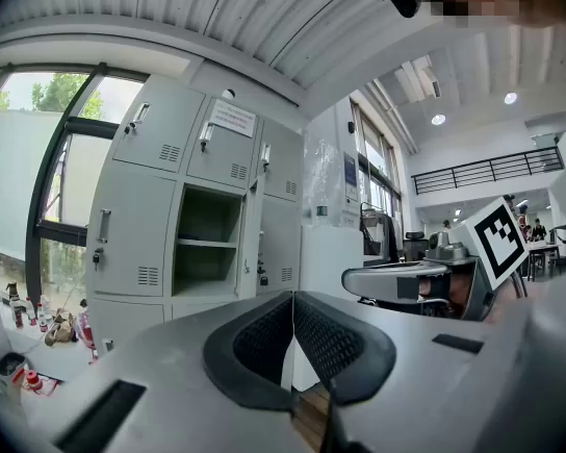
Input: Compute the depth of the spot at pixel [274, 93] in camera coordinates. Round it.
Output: 136cm.
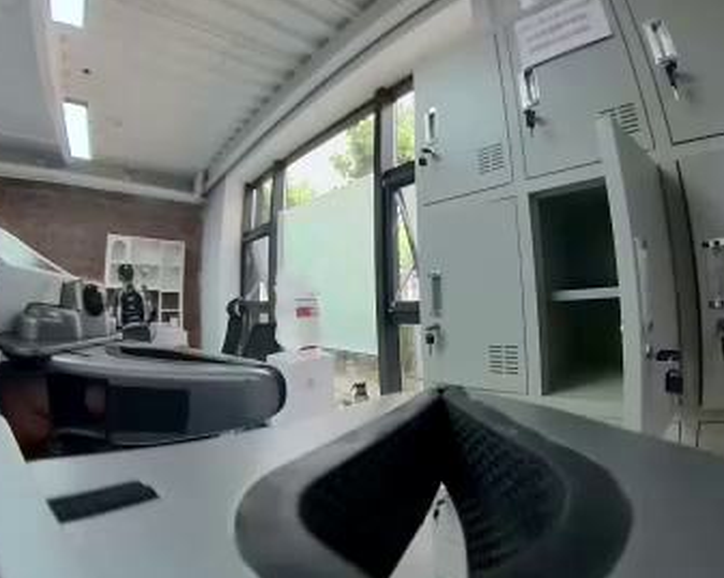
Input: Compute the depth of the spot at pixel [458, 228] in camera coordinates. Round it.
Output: 72cm.
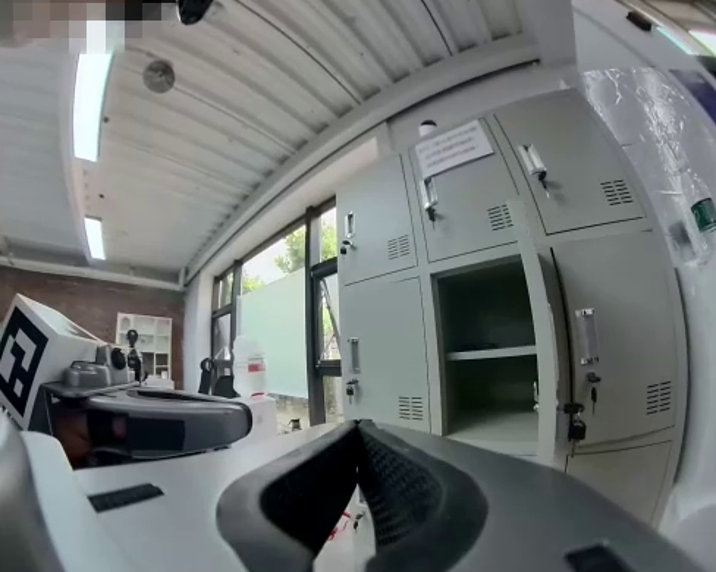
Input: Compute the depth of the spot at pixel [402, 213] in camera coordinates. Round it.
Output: 65cm.
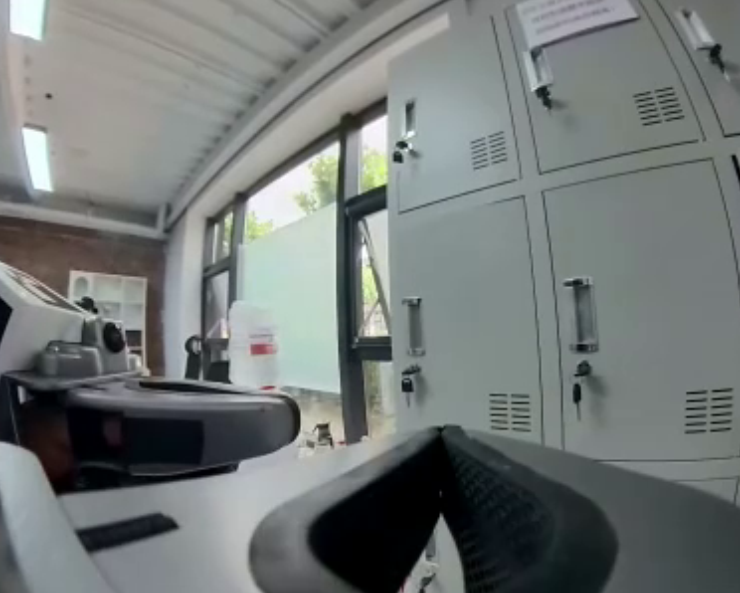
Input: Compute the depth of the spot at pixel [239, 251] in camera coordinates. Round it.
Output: 291cm.
